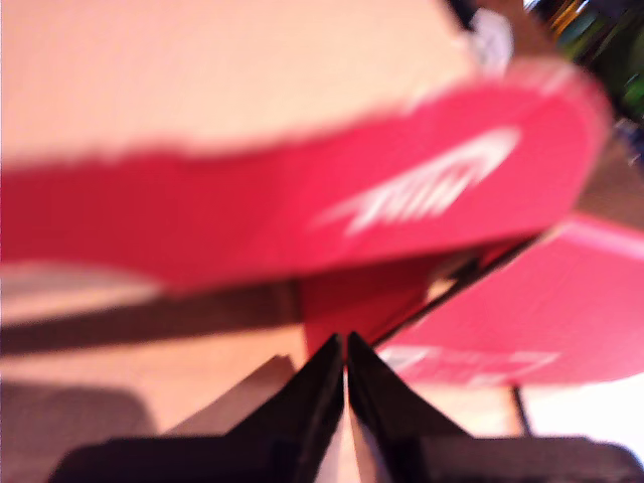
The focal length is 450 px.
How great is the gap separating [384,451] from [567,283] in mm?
78

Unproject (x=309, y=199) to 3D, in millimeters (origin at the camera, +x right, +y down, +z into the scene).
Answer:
(-4, -8, 72)

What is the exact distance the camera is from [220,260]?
3.25 inches

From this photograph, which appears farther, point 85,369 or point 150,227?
point 85,369

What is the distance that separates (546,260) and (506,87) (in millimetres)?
62

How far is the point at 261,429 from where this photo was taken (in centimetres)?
8.2

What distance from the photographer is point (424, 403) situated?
0.090 metres

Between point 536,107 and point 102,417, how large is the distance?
5.64 inches

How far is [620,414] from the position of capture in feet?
0.948

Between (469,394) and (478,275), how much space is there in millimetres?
133

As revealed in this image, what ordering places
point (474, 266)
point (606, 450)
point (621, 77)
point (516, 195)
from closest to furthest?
1. point (606, 450)
2. point (516, 195)
3. point (474, 266)
4. point (621, 77)

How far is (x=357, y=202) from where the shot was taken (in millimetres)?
74

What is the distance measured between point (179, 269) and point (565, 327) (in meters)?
0.137

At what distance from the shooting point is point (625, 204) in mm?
290

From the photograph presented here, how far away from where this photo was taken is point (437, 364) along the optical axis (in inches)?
7.17

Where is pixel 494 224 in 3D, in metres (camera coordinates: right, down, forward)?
(0.031, -0.005, 0.089)

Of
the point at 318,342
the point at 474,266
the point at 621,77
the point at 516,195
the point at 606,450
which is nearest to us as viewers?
the point at 606,450

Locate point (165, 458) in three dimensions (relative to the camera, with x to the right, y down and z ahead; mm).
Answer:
(-20, 25, 56)

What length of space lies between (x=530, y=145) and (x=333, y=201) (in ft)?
0.104

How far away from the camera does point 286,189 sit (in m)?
0.069

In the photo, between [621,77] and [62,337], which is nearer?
[62,337]

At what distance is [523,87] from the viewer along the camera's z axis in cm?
6.1

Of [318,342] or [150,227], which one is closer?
[150,227]
